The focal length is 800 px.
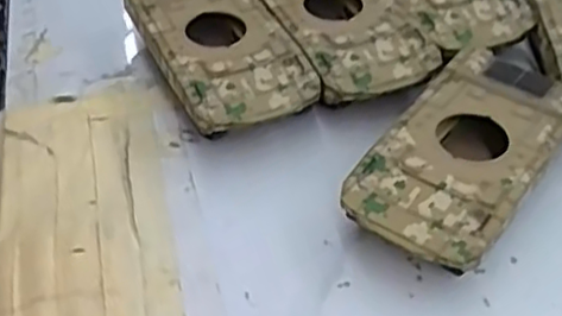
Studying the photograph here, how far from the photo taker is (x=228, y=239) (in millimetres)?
276

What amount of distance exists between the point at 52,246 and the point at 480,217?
14.0 cm

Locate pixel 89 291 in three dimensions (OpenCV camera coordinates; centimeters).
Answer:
(-6.0, 4.2, 25.0)

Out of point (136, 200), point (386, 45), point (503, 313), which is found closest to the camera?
point (503, 313)

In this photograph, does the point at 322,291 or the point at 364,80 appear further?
the point at 364,80

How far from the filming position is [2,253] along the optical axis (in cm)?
26.7

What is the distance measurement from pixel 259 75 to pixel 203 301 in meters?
0.092

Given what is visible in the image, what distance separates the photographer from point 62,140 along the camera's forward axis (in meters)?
0.309

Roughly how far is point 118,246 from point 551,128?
0.154m

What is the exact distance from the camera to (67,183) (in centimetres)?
29.0

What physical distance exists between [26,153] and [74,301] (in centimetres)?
8.0

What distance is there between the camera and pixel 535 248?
0.916 feet

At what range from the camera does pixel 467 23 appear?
0.335 metres

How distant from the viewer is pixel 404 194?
0.868 feet

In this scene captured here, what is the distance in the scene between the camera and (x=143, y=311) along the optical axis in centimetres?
25.2

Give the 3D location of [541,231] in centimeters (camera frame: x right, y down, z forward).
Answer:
(8.9, 2.5, 28.4)

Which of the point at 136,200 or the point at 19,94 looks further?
the point at 19,94

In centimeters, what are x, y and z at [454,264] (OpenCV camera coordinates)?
(5.3, 3.3, 25.0)

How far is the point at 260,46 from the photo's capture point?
0.315 m

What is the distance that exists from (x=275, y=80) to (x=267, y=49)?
0.65 inches

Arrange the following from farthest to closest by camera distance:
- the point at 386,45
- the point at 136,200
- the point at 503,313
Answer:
the point at 386,45 > the point at 136,200 > the point at 503,313

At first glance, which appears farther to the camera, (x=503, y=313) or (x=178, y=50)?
(x=178, y=50)

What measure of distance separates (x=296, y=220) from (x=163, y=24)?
10.2 centimetres
